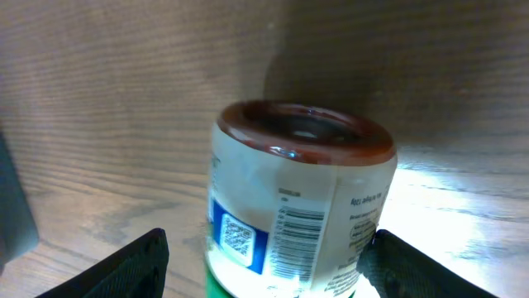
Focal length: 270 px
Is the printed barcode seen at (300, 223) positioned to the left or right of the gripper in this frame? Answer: right
